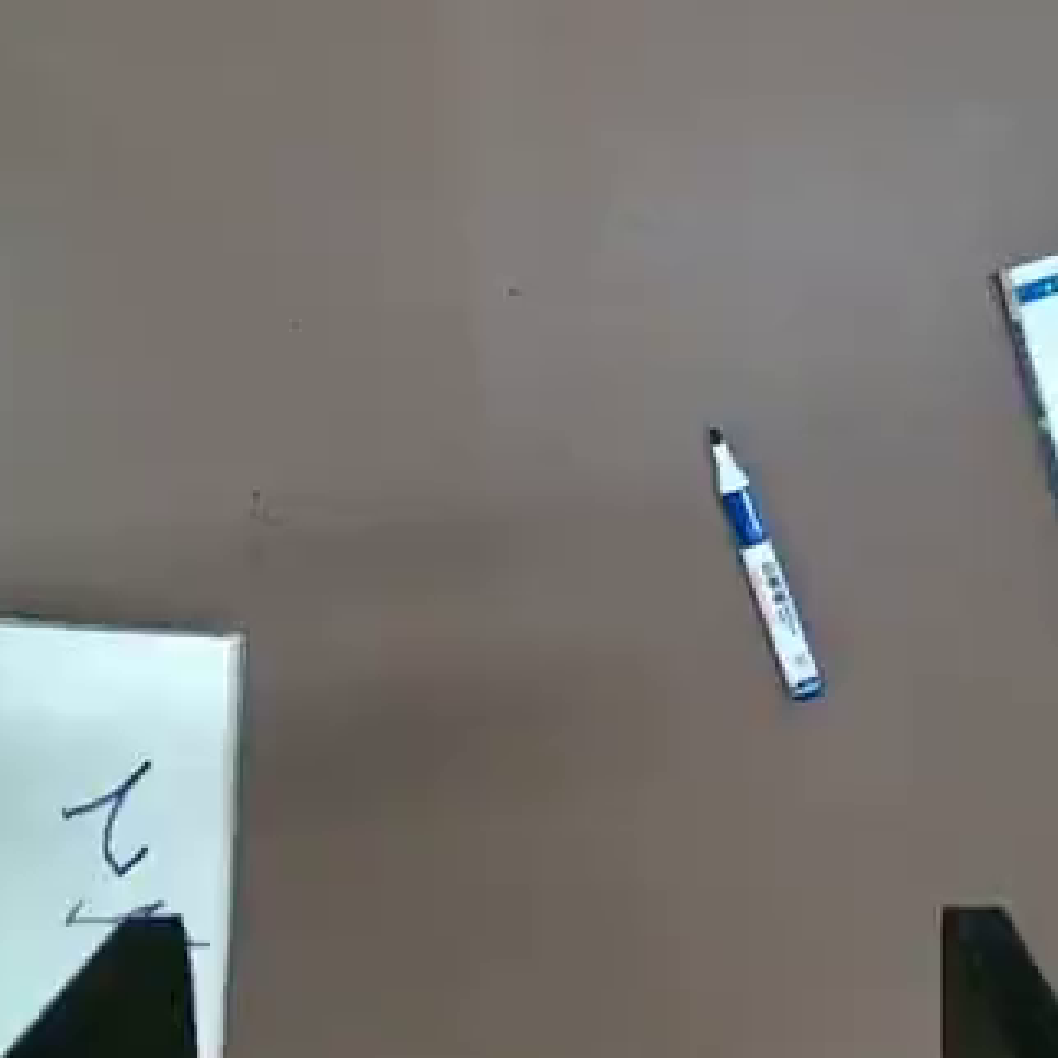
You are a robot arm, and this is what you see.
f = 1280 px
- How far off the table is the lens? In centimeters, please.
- 60.8 cm
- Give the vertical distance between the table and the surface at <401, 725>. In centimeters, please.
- 0.0 cm
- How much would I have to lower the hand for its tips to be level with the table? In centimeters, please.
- 45.7 cm
